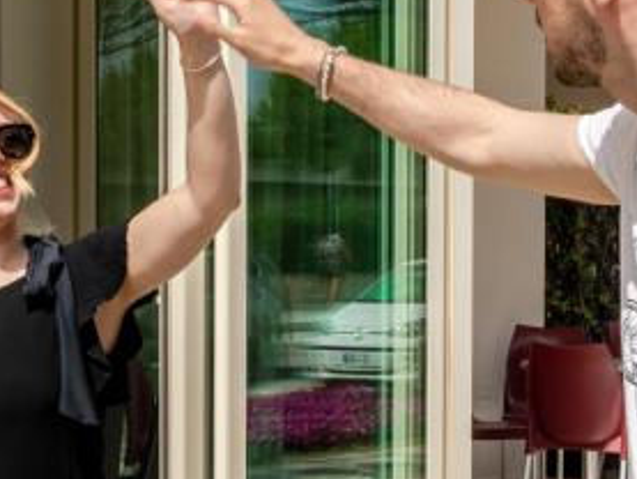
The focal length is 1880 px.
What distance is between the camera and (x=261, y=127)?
5.94 m

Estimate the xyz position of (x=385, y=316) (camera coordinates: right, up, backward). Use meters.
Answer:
(0.23, -0.26, -6.35)

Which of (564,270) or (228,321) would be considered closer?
(228,321)

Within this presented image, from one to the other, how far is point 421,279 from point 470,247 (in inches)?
8.5

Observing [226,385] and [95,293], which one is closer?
[95,293]

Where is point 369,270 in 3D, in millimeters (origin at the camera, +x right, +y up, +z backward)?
(169, -104, -6292)

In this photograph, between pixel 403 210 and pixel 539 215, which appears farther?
pixel 539 215

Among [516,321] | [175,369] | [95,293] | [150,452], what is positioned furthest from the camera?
[516,321]

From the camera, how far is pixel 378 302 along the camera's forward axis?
6.32m

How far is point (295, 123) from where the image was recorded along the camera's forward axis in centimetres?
605

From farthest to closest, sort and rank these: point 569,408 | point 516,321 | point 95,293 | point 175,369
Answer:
point 516,321, point 569,408, point 175,369, point 95,293

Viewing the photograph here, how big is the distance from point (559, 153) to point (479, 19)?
29.4ft

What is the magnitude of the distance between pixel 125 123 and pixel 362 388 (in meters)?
2.98

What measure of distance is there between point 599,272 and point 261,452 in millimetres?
6318

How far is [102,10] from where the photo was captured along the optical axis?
8998 mm

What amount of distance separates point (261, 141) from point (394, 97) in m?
3.46

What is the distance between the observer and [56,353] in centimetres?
310

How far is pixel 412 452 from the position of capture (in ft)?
21.0

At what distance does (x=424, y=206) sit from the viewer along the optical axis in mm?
6444

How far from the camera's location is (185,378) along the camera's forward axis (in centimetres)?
558

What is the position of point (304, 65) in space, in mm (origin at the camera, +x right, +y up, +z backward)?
(-18, 230, -2517)

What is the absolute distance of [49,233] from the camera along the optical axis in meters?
3.37

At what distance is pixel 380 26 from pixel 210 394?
1.48 m
